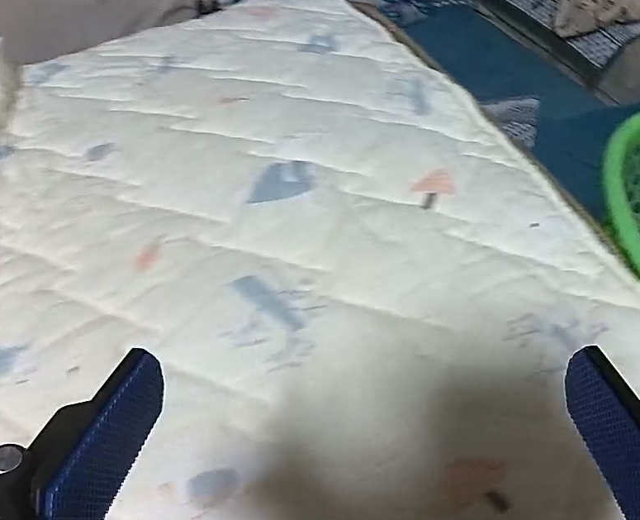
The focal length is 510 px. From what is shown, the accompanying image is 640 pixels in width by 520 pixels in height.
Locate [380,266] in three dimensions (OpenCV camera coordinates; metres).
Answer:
(0.033, 0.004, 0.275)

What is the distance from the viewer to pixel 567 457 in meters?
0.20

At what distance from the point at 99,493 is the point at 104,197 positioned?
27.8cm

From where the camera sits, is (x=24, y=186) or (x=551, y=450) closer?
(x=551, y=450)

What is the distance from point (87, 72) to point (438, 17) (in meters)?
1.01

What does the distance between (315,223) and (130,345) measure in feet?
0.41

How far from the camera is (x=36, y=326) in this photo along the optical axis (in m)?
0.26

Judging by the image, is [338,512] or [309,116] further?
[309,116]

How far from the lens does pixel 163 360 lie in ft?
0.80

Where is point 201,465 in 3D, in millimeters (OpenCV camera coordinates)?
(-53, 91, 209)

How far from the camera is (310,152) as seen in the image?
0.34 meters

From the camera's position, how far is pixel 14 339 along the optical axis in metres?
0.25

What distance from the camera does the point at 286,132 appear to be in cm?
35.8

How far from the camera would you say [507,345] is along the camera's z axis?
9.32 inches

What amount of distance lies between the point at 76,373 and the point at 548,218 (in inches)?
11.14

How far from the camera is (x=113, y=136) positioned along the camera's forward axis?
0.37m

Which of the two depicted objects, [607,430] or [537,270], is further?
[537,270]

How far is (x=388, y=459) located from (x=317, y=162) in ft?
0.66

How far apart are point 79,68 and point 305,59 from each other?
0.771 feet

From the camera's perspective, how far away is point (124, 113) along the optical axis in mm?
388

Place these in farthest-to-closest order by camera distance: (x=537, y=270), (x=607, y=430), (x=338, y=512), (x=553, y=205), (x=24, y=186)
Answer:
(x=24, y=186)
(x=553, y=205)
(x=537, y=270)
(x=338, y=512)
(x=607, y=430)

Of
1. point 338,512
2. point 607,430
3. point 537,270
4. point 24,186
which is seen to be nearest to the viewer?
point 607,430

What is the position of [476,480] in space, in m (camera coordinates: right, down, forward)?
(0.064, 0.096, 0.196)
